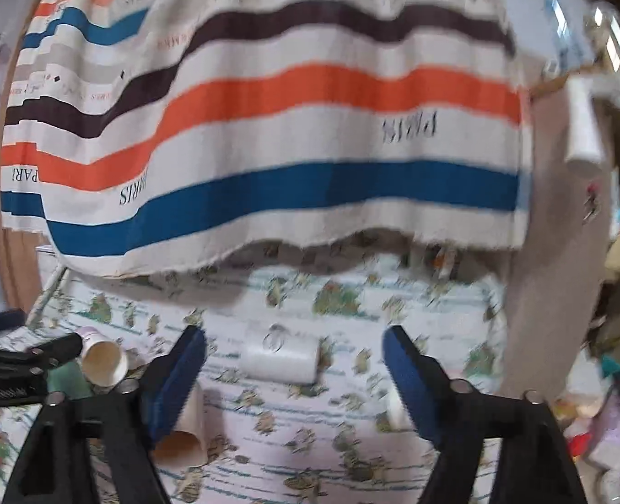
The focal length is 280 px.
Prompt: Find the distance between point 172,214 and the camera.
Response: 34.3cm

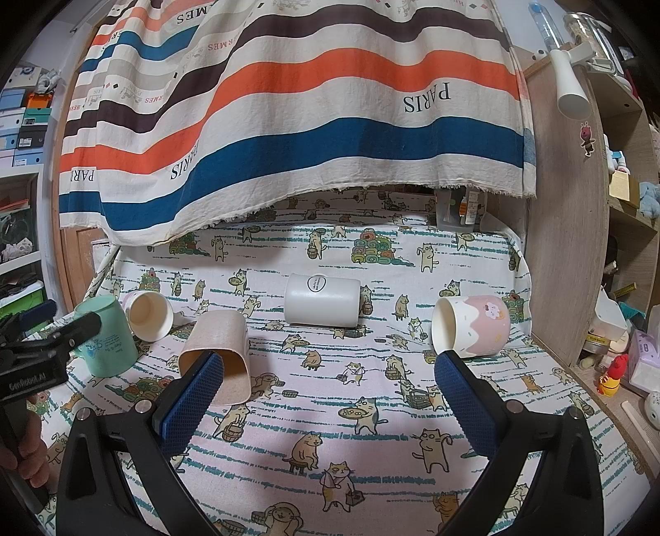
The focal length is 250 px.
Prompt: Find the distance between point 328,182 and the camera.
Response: 36.5cm

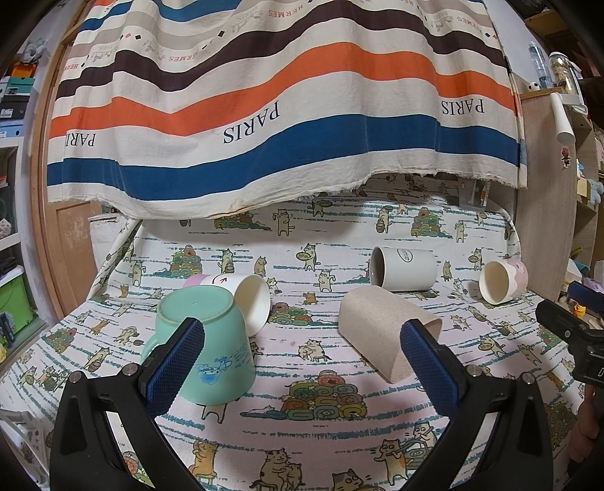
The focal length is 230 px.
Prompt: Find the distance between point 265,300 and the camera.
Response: 30.7cm

